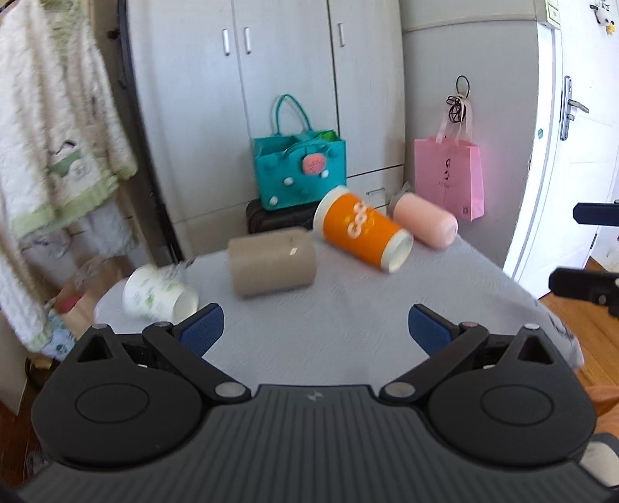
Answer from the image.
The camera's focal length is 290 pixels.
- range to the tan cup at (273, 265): 341mm
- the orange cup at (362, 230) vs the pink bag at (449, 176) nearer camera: the orange cup
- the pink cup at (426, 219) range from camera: 423mm
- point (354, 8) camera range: 848mm
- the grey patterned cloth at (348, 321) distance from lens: 326mm
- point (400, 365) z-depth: 267mm
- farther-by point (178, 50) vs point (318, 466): 673mm
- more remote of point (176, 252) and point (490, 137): point (176, 252)
